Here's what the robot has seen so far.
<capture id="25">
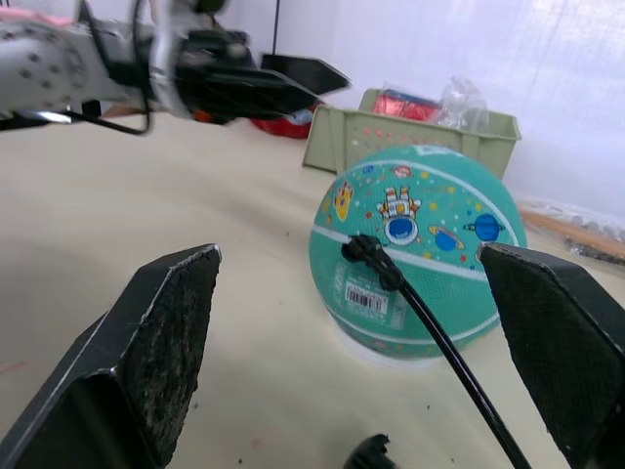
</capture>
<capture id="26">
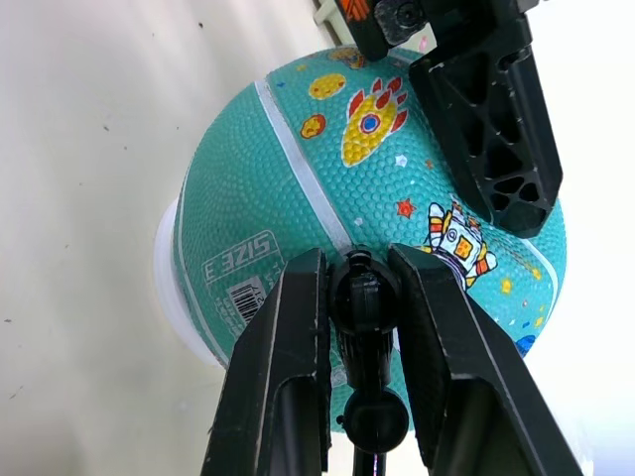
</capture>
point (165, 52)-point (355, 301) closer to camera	point (355, 301)
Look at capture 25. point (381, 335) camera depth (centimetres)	27.0
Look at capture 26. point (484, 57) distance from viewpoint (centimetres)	9.3
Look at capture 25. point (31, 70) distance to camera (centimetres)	24.1
